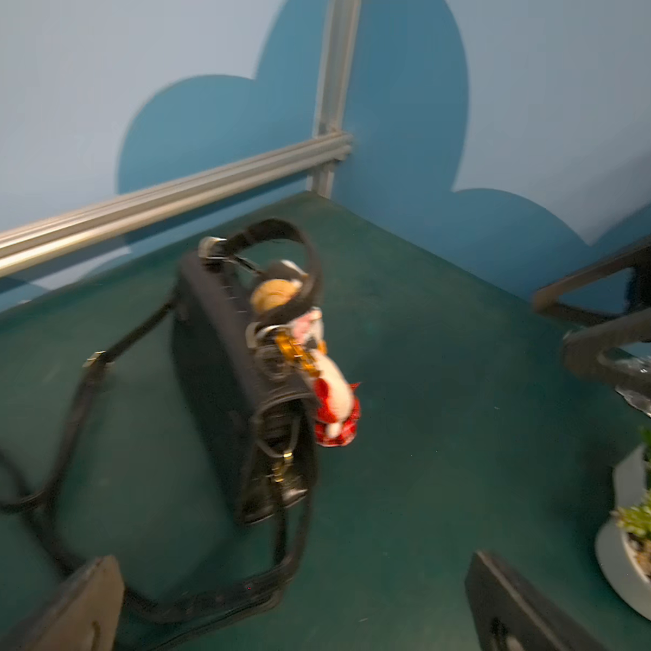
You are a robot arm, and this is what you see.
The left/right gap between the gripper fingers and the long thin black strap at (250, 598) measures 3 cm to the left.
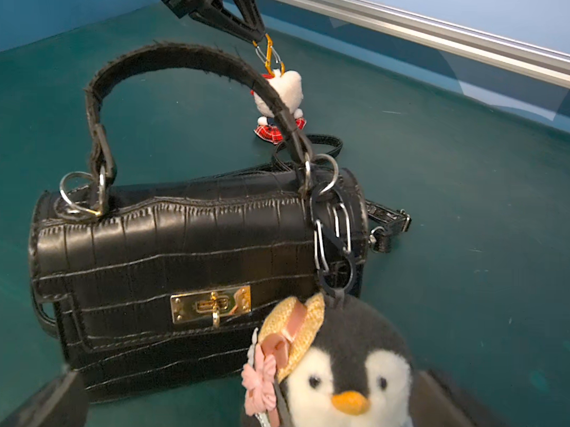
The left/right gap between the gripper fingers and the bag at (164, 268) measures 4 cm to the left.
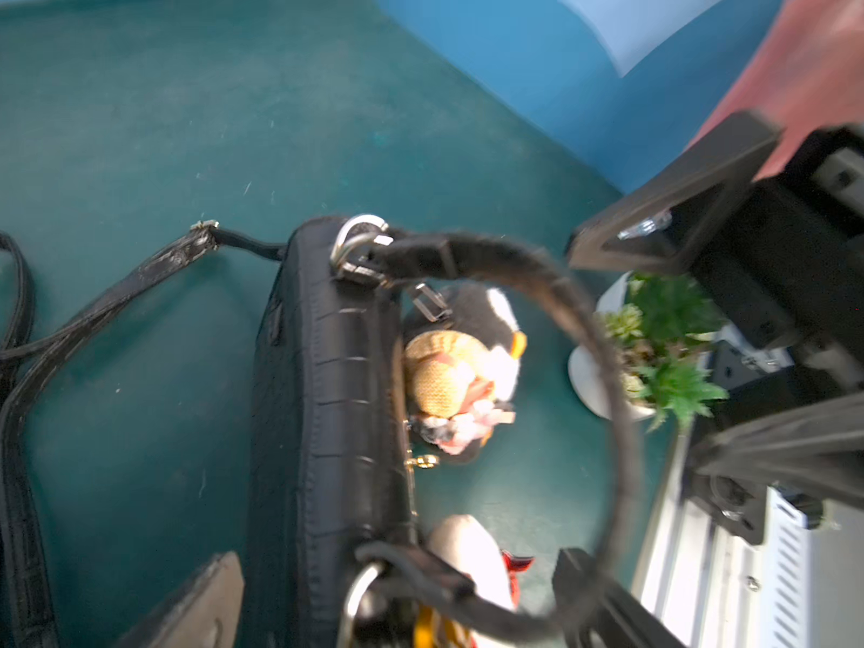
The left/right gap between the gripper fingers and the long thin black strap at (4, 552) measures 18 cm to the left.
